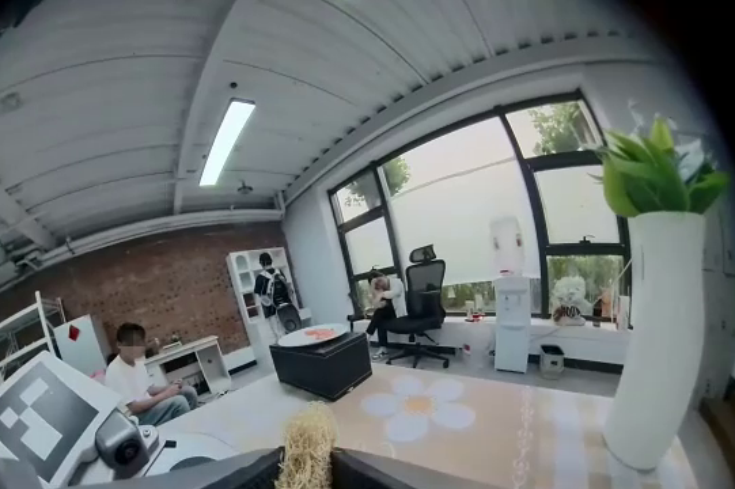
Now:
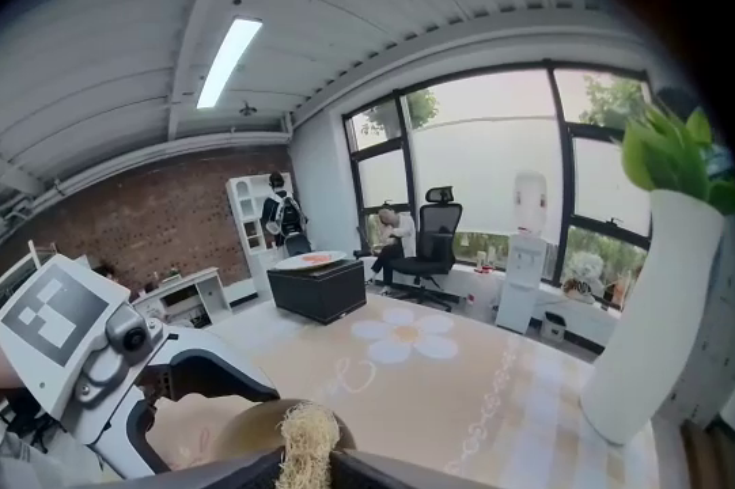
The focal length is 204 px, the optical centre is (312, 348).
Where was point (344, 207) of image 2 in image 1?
[335, 276]
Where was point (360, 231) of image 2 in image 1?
[352, 297]
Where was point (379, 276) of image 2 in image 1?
[374, 337]
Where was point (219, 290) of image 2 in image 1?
[218, 357]
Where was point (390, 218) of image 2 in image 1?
[384, 285]
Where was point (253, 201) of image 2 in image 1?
[251, 274]
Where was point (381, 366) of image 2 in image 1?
[399, 445]
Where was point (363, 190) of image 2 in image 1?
[351, 259]
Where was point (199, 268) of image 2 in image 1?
[199, 336]
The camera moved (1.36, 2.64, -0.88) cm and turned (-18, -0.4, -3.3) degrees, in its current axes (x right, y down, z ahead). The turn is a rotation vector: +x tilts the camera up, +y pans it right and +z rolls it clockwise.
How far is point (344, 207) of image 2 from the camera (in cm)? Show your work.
Same point in image 1: (335, 276)
Lens distortion: too large to triangulate
Estimated depth ~ 261.8 cm
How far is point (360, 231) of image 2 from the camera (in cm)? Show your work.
Same point in image 1: (352, 297)
Lens distortion: too large to triangulate
Estimated depth ~ 285.1 cm
